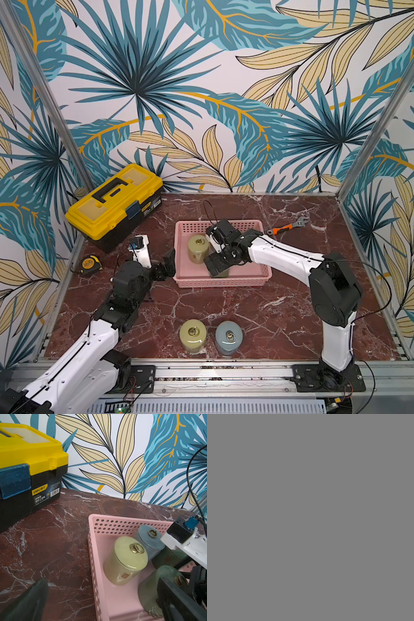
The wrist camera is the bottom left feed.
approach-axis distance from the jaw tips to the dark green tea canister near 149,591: 0.095 m.
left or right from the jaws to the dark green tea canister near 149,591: Right.
